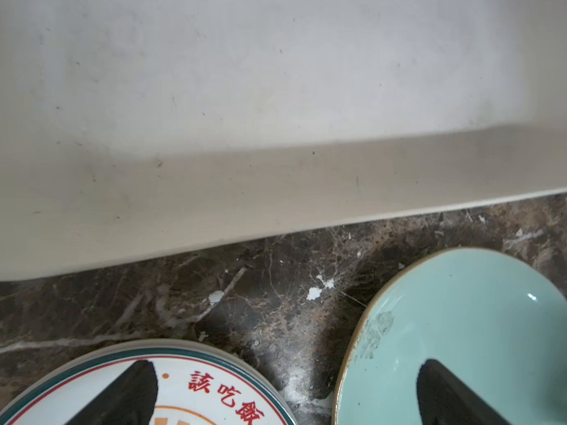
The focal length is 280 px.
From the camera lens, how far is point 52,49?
0.16 meters

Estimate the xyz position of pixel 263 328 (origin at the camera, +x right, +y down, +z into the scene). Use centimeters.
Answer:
(-1.3, 7.0, 17.6)

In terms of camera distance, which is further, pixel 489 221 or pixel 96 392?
pixel 489 221

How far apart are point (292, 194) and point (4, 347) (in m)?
0.18

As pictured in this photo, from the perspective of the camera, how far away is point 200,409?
0.15 m

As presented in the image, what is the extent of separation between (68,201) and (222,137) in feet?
0.31

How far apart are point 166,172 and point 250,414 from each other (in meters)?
0.14

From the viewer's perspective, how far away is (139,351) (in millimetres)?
141

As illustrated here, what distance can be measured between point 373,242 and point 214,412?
0.459 feet

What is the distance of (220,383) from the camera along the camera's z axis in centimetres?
15.0

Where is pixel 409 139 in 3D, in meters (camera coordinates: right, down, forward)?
(0.093, -0.050, 0.204)

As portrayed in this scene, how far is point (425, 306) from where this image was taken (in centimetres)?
19.1

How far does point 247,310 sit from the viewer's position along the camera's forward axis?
175 millimetres

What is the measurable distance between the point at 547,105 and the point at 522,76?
0.03 m

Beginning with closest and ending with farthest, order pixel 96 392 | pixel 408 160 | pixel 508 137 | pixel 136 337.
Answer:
pixel 96 392 → pixel 136 337 → pixel 408 160 → pixel 508 137

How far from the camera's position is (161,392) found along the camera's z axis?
0.482 feet

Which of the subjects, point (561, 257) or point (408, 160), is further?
point (561, 257)

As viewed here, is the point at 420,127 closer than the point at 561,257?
Yes

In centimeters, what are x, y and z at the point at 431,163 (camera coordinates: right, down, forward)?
(11.1, -3.4, 20.7)

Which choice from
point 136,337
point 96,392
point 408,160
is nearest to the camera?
point 96,392

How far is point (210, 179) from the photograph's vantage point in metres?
0.17

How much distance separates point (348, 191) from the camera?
0.631 feet

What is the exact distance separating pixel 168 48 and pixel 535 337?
331 mm
